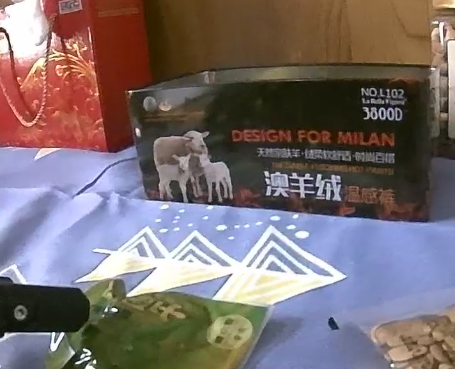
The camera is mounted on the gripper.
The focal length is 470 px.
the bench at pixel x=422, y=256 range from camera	22.3 cm
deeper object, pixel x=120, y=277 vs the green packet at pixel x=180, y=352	pixel x=120, y=277
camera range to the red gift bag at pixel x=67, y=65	50.3 cm
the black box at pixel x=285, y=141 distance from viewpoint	28.3 cm
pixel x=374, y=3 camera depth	46.6 cm
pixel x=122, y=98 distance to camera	53.1 cm
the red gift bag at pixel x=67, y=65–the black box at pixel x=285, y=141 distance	32.5 cm
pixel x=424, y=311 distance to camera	18.4 cm
